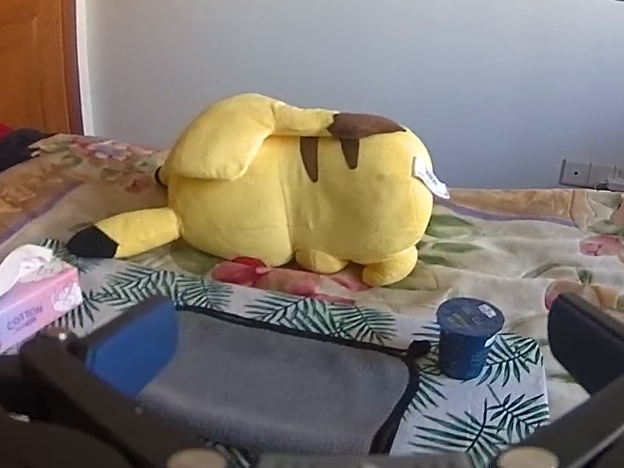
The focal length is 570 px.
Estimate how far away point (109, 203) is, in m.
0.89
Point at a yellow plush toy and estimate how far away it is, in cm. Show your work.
Position in the image: (271, 180)
Edge pixels: (253, 257), (269, 97)
Size in the image = sqrt((269 - 253)**2 + (257 - 97)**2) = 161 px
Actual size ~ 22.0 cm
Distance from the camera = focal length * actual size / size in the image = 570 * 22.0 / 161 = 77.9 cm
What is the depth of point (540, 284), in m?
0.74
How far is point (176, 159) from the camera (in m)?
0.73
